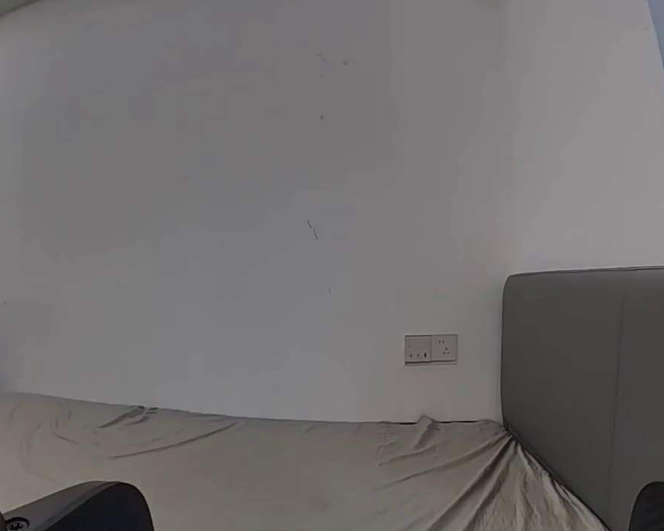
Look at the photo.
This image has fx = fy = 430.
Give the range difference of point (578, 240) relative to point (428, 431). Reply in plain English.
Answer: Around -0.36 m, I think.
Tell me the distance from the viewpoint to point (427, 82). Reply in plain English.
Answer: I'd estimate 1.41 m.
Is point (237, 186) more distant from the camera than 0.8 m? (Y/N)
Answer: Y.
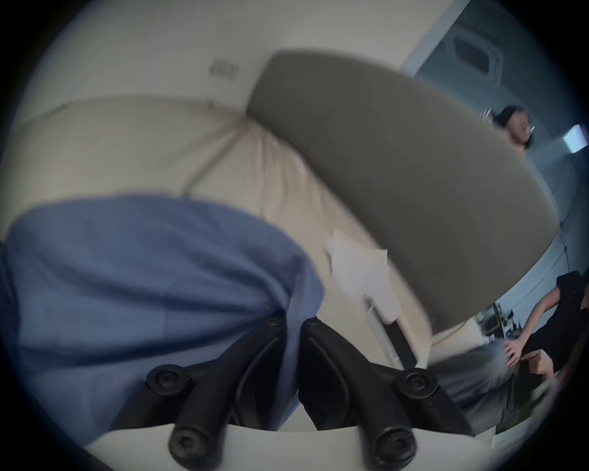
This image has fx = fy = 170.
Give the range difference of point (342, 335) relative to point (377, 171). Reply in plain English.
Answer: Around -0.20 m, I think.
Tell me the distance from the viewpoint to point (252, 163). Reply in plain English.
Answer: I'd estimate 0.40 m.
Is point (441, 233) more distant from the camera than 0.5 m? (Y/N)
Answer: N.
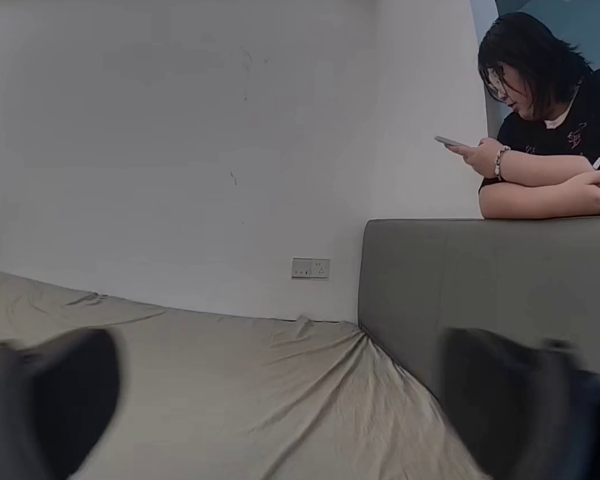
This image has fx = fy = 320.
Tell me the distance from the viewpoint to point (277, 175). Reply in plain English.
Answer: I'd estimate 1.50 m.
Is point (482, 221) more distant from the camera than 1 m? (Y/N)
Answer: N.
